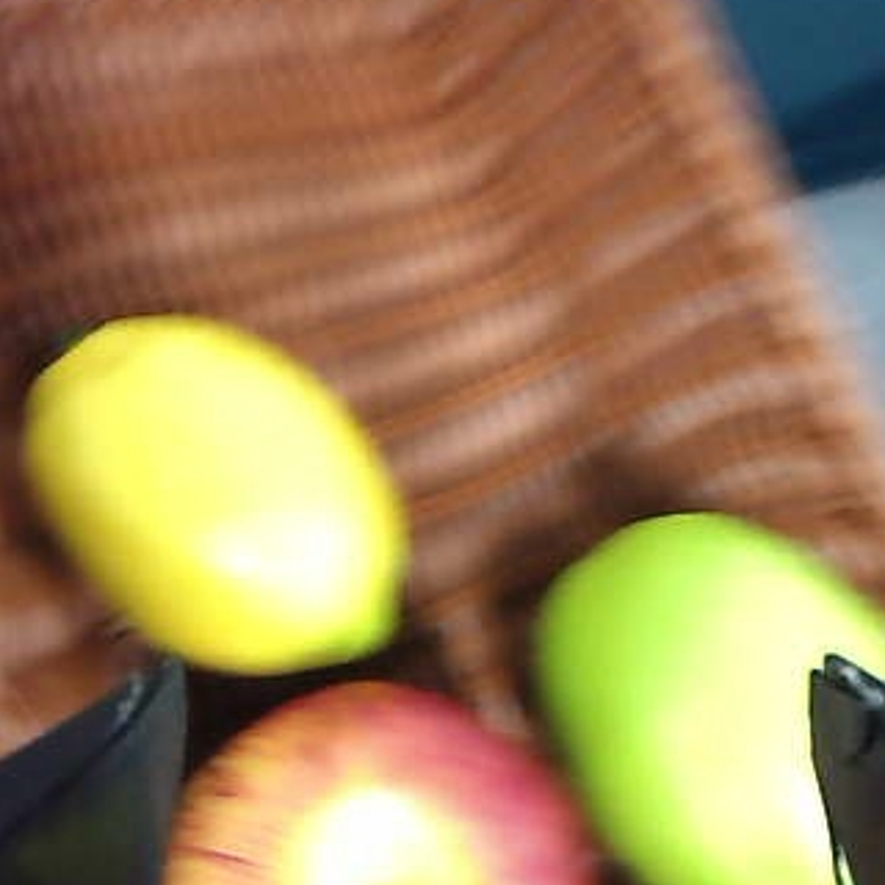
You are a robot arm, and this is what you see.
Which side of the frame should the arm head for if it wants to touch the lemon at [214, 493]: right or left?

left

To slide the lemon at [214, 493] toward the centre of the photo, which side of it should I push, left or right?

left

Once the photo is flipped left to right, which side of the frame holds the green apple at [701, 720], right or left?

left

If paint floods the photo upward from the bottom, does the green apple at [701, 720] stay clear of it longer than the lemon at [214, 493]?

no

